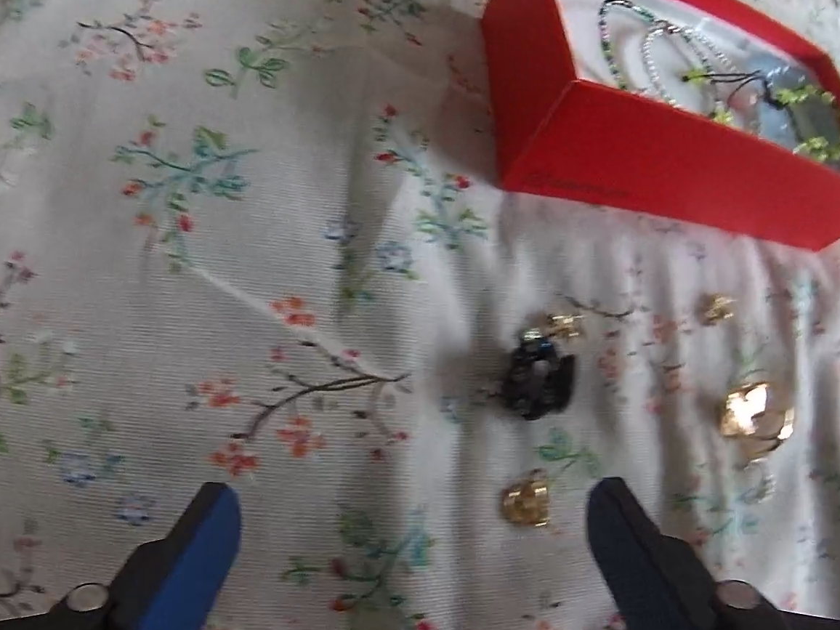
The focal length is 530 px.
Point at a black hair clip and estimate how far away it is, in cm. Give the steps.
Position in the image: (537, 382)
Edges: (525, 419), (553, 340)
Size in pixels = √((553 - 525)² + (419 - 340)²) = 84 px
Real size ≈ 2.5 cm
Distance = focal length · real size / size in pixels = 530 · 2.5 / 84 = 15.8 cm
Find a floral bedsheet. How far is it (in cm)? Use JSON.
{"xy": [126, 211], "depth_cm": 14.2}
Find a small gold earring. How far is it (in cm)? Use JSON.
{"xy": [526, 506], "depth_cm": 14.8}
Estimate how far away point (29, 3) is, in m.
0.16
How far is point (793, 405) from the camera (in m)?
0.18
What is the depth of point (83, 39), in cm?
15.5
